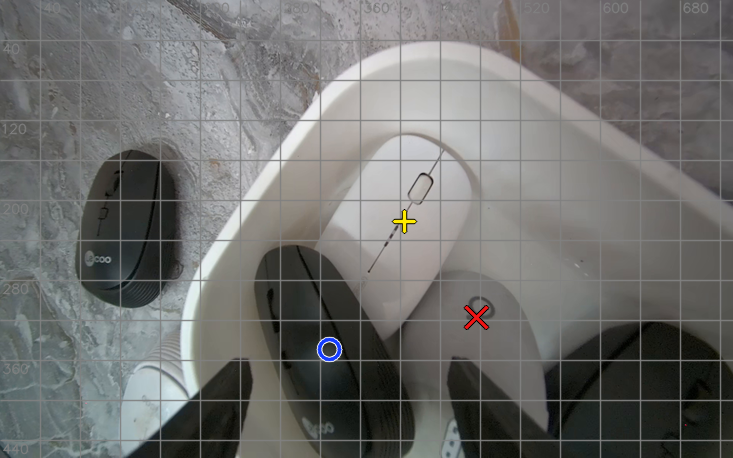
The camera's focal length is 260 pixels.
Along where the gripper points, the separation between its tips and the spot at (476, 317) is 2.3 cm.
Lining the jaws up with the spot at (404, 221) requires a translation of 2.4 cm to the right and 3.5 cm up.
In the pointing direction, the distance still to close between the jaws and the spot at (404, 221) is 4.7 cm.
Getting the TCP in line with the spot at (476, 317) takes 5.5 cm to the right and 0.2 cm up.
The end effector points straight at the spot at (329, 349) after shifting 0.9 cm to the left and 1.0 cm up.
